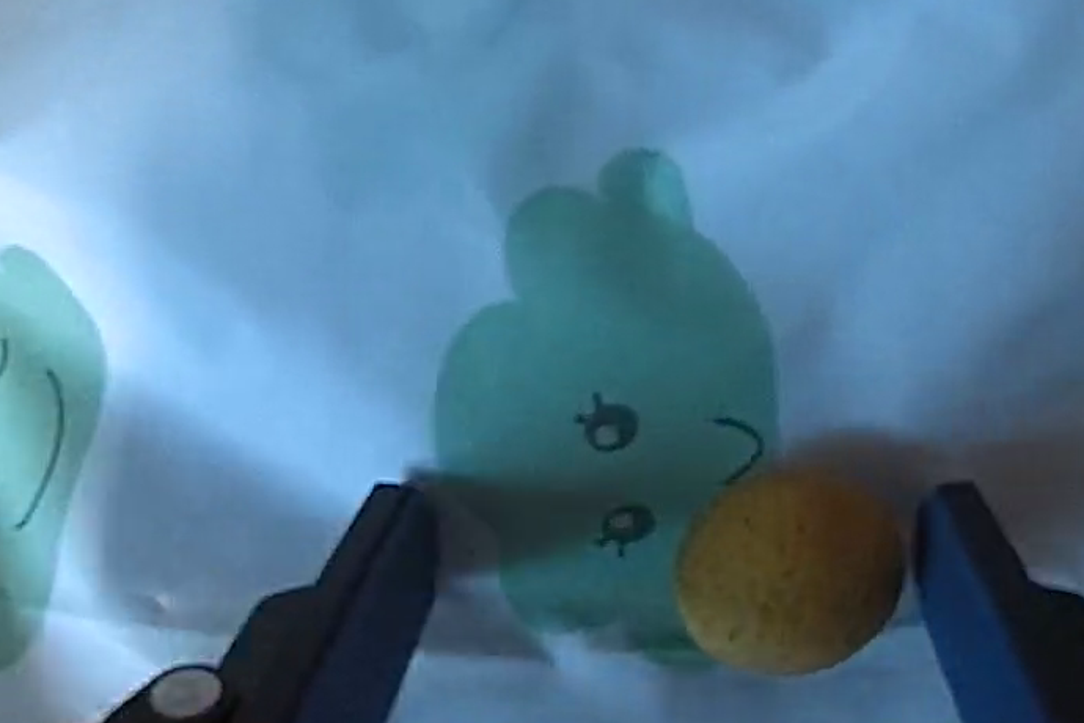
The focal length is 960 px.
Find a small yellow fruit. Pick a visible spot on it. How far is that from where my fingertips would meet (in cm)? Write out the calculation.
Where the fingertips would meet: at (669, 510), depth ≈ 13.1 cm
Small yellow fruit: at (792, 571), depth ≈ 10.5 cm
Ahead = object depth − fingertip depth = 10.5 − 13.1 = -2.6 cm
Right of the fingertips ≈ 1.4 cm
Down from the fingertips ≈ 0.1 cm
Distance = √(ahead² + right² + down²) = √((-2.6)² + 1.4² + 0.1²) = 3.0 cm
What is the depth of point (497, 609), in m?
0.121
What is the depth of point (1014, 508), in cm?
12.5
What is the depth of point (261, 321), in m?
0.115
